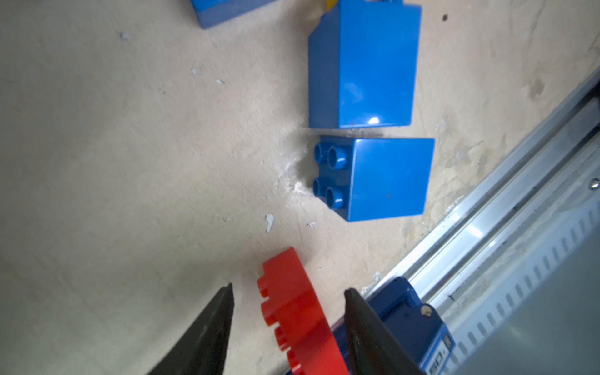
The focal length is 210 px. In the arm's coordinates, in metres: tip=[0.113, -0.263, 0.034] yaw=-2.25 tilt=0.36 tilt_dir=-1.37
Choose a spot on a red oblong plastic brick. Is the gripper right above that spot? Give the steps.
Red oblong plastic brick: pixel (292, 306)
Where the gripper would land: (289, 303)
Gap right in the picture: about -0.001 m
Gap up in the picture: about 0.006 m
Picture right, in the arm's axes = (cos(yaw), sin(yaw)) = (cos(-2.25), sin(-2.25)) = (-0.628, -0.778)
Picture up, in the arm's axes = (-sin(yaw), cos(yaw)) = (0.778, -0.628)
Move = gap right * picture right + gap up * picture up = -0.001 * (-0.628, -0.778) + 0.006 * (0.778, -0.628) = (0.005, -0.003) m
New position = tip + move = (0.113, -0.263) + (0.005, -0.003) = (0.118, -0.266) m
Length of the move = sqrt(0.005^2 + (-0.003)^2) = 0.006 m
Lined up (within 0.02 m)? 0.006 < 0.02, so yes
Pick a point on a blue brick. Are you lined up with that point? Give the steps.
Blue brick: pixel (372, 181)
Where the gripper would land: (289, 303)
Gap right in the picture: about 0.033 m
Gap up in the picture: about 0.052 m
Picture right, in the arm's axes = (cos(yaw), sin(yaw)) = (cos(-2.25), sin(-2.25)) = (-0.628, -0.778)
Picture up, in the arm's axes = (-sin(yaw), cos(yaw)) = (0.778, -0.628)
Move = gap right * picture right + gap up * picture up = 0.033 * (-0.628, -0.778) + 0.052 * (0.778, -0.628) = (0.020, -0.058) m
New position = tip + move = (0.113, -0.263) + (0.020, -0.058) = (0.133, -0.321) m
Length of the move = sqrt(0.020^2 + (-0.058)^2) = 0.061 m
Lined up (within 0.02 m)? 0.061 >= 0.02, so no
